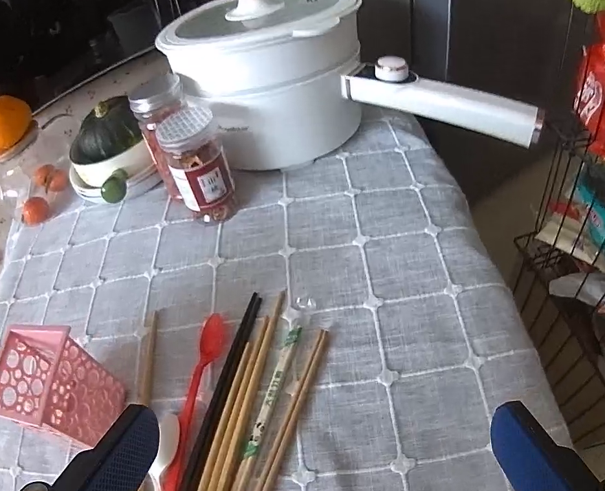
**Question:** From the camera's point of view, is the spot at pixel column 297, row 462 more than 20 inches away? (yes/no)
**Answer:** No.

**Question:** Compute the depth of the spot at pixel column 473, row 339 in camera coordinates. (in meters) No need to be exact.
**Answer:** 0.29 meters.

